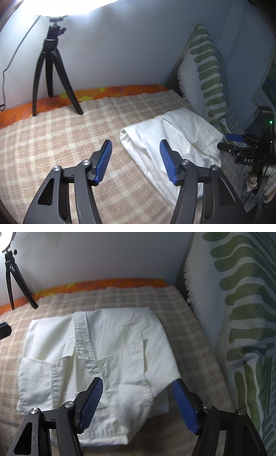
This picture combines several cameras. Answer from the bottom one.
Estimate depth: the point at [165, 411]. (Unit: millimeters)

The depth is 171 millimeters.

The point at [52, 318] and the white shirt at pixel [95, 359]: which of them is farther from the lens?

The point at [52, 318] is the farther one.

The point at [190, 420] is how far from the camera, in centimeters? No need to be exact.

Looks like 7 centimeters.

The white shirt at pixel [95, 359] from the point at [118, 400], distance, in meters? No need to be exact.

That's roughly 0.06 meters.

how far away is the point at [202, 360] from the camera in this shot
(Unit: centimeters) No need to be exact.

It's roughly 24 centimeters from the lens.

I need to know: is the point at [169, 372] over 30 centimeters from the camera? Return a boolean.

false

